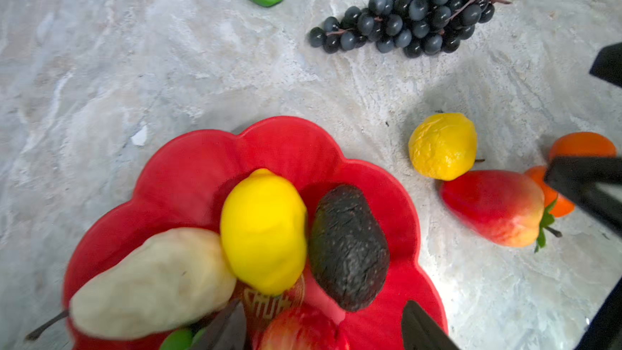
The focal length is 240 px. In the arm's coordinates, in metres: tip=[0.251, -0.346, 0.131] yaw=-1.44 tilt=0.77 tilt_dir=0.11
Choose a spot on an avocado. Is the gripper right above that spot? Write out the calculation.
Avocado: pixel (348, 246)
Spot straight below the gripper: (318, 288)
Gap right in the picture: about 0.019 m
Gap up in the picture: about 0.025 m
Picture right, in the arm's axes = (cos(yaw), sin(yaw)) = (cos(-1.44), sin(-1.44)) = (0.130, -0.991)
Picture up, in the arm's axes = (-sin(yaw), cos(yaw)) = (0.991, 0.130)
Move = gap right * picture right + gap up * picture up = 0.019 * (0.130, -0.991) + 0.025 * (0.991, 0.130) = (0.027, -0.016) m
Goal = tip + move = (0.251, -0.346) + (0.027, -0.016) = (0.278, -0.362) m
Length of the move = sqrt(0.027^2 + (-0.016)^2) = 0.031 m
Lined up (within 0.02 m)? 0.031 >= 0.02, so no
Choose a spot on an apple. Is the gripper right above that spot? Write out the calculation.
Apple: pixel (299, 342)
Spot straight below the gripper: (318, 288)
Gap right in the picture: about -0.010 m
Gap up in the picture: about -0.026 m
Picture right, in the arm's axes = (cos(yaw), sin(yaw)) = (cos(-1.44), sin(-1.44)) = (0.130, -0.991)
Picture up, in the arm's axes = (-sin(yaw), cos(yaw)) = (0.991, 0.130)
Move = gap right * picture right + gap up * picture up = -0.010 * (0.130, -0.991) + (-0.026) * (0.991, 0.130) = (-0.027, 0.007) m
Goal = tip + move = (0.251, -0.346) + (-0.027, 0.007) = (0.224, -0.339) m
Length of the move = sqrt((-0.027)^2 + 0.007^2) = 0.028 m
Lined up (within 0.02 m)? 0.028 >= 0.02, so no
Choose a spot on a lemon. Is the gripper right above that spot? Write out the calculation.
Lemon: pixel (262, 231)
Spot straight below the gripper: (318, 288)
Gap right in the picture: about -0.038 m
Gap up in the picture: about 0.035 m
Picture right, in the arm's axes = (cos(yaw), sin(yaw)) = (cos(-1.44), sin(-1.44)) = (0.130, -0.991)
Picture up, in the arm's axes = (-sin(yaw), cos(yaw)) = (0.991, 0.130)
Move = gap right * picture right + gap up * picture up = -0.038 * (0.130, -0.991) + 0.035 * (0.991, 0.130) = (0.030, 0.042) m
Goal = tip + move = (0.251, -0.346) + (0.030, 0.042) = (0.281, -0.304) m
Length of the move = sqrt(0.030^2 + 0.042^2) = 0.052 m
Lined up (within 0.02 m)? 0.052 >= 0.02, so no
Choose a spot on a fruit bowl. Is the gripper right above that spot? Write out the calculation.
Fruit bowl: pixel (281, 134)
Spot straight below the gripper: (318, 288)
Gap right in the picture: about -0.030 m
Gap up in the picture: about 0.109 m
Picture right, in the arm's axes = (cos(yaw), sin(yaw)) = (cos(-1.44), sin(-1.44)) = (0.130, -0.991)
Picture up, in the arm's axes = (-sin(yaw), cos(yaw)) = (0.991, 0.130)
Move = gap right * picture right + gap up * picture up = -0.030 * (0.130, -0.991) + 0.109 * (0.991, 0.130) = (0.104, 0.044) m
Goal = tip + move = (0.251, -0.346) + (0.104, 0.044) = (0.355, -0.302) m
Length of the move = sqrt(0.104^2 + 0.044^2) = 0.113 m
Lined up (within 0.02 m)? 0.113 >= 0.02, so no
